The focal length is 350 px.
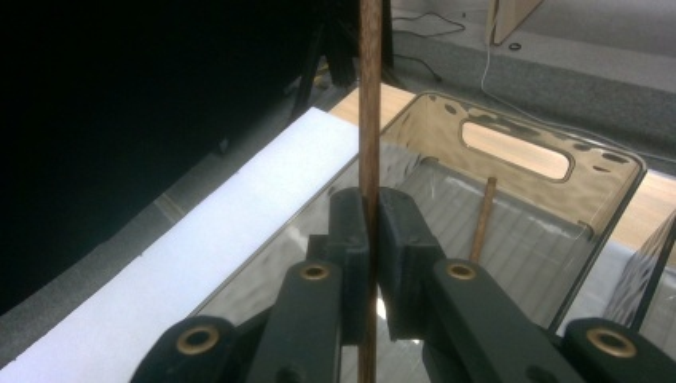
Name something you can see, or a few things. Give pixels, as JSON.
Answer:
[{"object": "brown chopstick", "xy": [369, 96]}]

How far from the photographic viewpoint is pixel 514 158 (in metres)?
0.265

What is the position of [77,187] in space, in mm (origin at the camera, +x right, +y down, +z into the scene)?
(-797, -13, 1053)

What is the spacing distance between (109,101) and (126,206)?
393 millimetres

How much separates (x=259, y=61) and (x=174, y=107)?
0.369 meters

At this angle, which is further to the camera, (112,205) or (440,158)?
(112,205)

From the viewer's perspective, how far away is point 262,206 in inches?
13.55

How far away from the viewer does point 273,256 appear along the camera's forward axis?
232 mm

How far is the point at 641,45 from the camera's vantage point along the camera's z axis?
4.374ft

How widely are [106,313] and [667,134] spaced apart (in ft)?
4.857

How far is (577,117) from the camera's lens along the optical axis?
1.188 meters

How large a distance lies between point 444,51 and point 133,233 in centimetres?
152.2

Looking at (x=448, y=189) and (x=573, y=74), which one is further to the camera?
(x=573, y=74)

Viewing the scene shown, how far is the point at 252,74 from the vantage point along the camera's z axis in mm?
1333

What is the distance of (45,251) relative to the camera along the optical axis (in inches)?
42.44

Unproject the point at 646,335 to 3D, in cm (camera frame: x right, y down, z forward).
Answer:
(18.7, 8.7, 20.8)

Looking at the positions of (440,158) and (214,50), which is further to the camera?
(214,50)

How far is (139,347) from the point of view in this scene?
27.8 centimetres
